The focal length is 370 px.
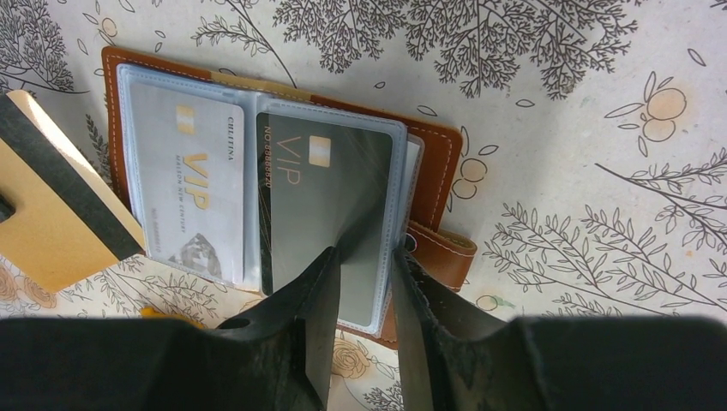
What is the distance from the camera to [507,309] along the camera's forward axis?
0.155m

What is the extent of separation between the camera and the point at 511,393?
35 millimetres

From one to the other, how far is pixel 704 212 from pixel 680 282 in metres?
0.028

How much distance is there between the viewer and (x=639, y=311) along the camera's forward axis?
5.52 inches

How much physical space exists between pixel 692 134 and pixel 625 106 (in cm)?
2.2

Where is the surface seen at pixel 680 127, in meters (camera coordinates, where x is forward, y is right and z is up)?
(0.115, 0.098, 0.026)

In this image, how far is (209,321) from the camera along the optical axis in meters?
0.210

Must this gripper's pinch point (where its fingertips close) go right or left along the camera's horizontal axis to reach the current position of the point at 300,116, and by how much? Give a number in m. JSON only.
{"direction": "left", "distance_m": 0.023}

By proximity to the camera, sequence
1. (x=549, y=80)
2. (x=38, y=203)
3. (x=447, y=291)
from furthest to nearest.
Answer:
1. (x=38, y=203)
2. (x=549, y=80)
3. (x=447, y=291)

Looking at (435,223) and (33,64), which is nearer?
(435,223)

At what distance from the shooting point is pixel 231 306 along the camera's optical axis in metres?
0.200

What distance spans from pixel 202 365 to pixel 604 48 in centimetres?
13.4

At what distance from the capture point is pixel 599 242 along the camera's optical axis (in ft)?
0.442

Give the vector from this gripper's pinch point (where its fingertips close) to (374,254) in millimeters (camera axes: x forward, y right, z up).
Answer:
(-2, 4, 0)

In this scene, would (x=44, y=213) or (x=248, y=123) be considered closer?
(x=248, y=123)

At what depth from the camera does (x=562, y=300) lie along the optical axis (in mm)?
147

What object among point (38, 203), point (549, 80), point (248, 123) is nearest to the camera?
point (549, 80)

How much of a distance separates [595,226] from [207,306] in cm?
19.2

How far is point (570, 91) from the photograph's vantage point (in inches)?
4.69

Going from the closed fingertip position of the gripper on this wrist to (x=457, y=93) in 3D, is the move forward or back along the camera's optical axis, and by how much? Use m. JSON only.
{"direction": "back", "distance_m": 0.020}

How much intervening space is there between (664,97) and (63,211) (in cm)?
24.0

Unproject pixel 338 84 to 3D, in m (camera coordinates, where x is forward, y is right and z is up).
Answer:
(0.139, -0.011, 0.047)

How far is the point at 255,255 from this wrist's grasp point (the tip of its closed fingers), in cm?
5.3

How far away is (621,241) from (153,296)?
0.235 meters

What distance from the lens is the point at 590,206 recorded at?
0.131 metres

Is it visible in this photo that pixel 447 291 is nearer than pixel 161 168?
Yes

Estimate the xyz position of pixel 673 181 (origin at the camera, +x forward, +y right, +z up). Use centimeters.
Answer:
(12.1, 10.1, 0.9)
